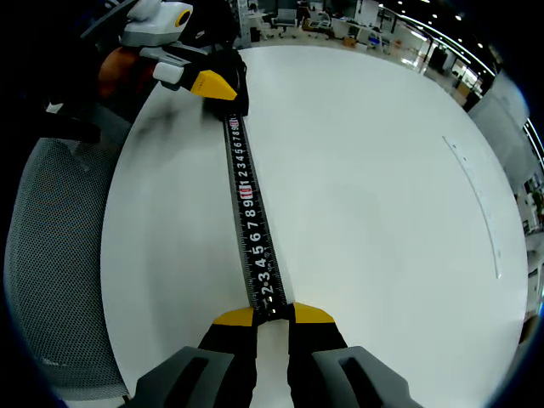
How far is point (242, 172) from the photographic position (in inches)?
5.79

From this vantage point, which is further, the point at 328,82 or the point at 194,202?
the point at 328,82

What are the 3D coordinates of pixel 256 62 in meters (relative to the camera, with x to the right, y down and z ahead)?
(-0.039, -0.334, 0.280)

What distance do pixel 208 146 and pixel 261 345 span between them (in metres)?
0.204

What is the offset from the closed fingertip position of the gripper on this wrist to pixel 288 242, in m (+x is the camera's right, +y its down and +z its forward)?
(0.007, -0.041, 0.019)

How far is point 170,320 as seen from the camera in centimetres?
11.9

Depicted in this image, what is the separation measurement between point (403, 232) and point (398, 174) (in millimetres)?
71

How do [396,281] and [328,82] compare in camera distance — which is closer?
[396,281]

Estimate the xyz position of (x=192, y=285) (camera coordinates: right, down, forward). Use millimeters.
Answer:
(-68, 57, 132)

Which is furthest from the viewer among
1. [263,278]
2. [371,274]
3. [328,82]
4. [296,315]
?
[328,82]

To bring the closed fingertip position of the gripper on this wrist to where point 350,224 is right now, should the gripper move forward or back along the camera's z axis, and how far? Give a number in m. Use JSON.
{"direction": "forward", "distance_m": 0.024}

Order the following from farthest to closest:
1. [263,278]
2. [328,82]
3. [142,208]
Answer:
[328,82], [142,208], [263,278]

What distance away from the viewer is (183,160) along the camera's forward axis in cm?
17.9

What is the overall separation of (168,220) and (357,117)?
0.264 meters

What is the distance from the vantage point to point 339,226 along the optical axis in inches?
5.86

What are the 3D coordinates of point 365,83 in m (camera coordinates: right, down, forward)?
(0.184, -0.269, 0.253)

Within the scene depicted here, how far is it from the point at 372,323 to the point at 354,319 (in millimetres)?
20

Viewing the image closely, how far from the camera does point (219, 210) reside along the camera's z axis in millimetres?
155

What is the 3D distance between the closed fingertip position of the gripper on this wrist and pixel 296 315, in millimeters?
37

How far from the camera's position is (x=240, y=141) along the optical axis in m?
0.165

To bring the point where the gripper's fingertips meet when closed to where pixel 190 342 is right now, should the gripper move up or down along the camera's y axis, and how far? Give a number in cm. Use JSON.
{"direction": "down", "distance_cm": 4.4}

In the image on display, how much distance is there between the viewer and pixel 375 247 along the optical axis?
0.463 feet

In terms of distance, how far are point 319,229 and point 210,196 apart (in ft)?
0.337

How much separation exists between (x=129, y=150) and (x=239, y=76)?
195mm

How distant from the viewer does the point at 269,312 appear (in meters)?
0.104

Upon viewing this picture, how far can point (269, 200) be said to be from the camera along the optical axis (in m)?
0.158

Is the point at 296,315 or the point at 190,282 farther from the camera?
the point at 190,282
